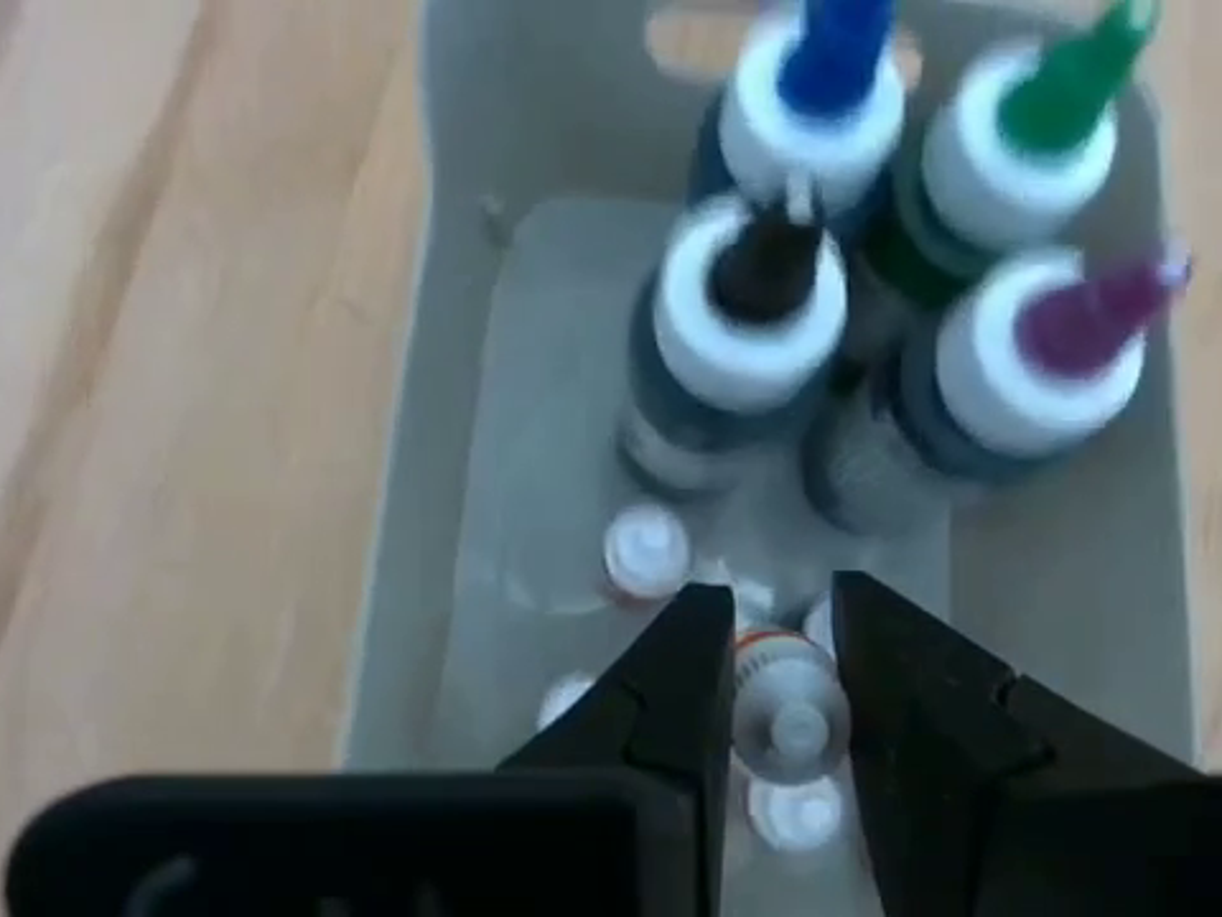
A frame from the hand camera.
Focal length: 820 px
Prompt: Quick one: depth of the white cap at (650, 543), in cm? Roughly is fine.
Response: 17 centimetres

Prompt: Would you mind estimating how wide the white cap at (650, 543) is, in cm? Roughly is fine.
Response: 2 centimetres

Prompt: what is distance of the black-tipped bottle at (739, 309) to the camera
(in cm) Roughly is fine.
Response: 11 centimetres

